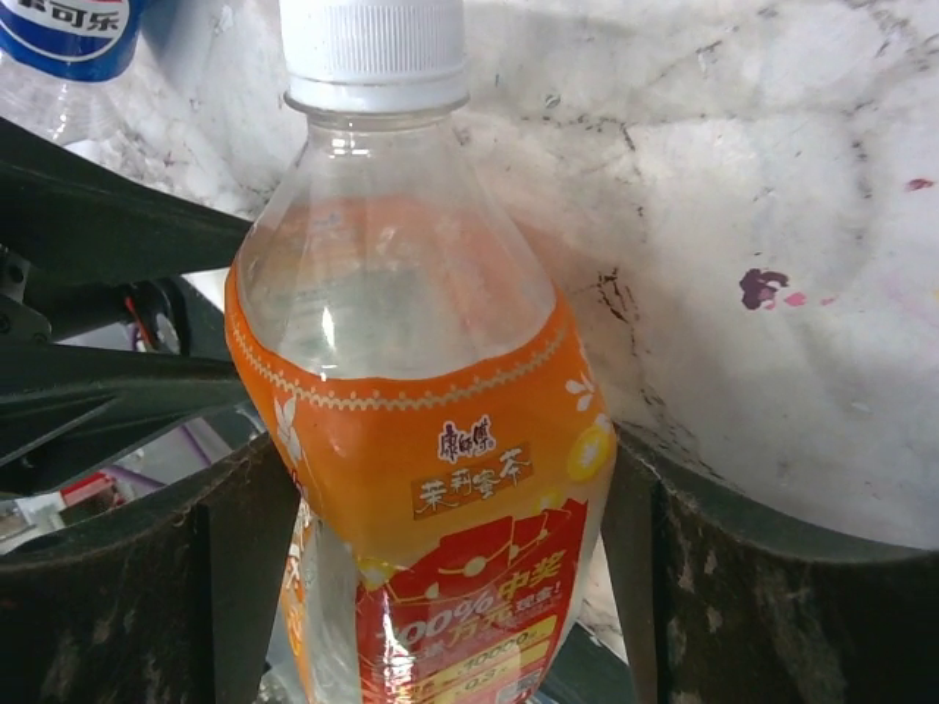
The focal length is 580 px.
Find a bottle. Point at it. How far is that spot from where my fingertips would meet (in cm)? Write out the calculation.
Where the fingertips would meet: pixel (451, 431), depth ≈ 14.9 cm
Bottle: pixel (405, 348), depth ≈ 9.2 cm
Ahead = object depth − fingertip depth = 9.2 − 14.9 = -5.7 cm
Right of the fingertips ≈ -0.5 cm
Down from the fingertips ≈ -2.1 cm
Distance = √(ahead² + right² + down²) = √((-5.7)² + (-0.5)² + (-2.1)²) = 6.1 cm
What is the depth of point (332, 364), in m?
0.091
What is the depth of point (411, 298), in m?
0.094
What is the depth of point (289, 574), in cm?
12.9
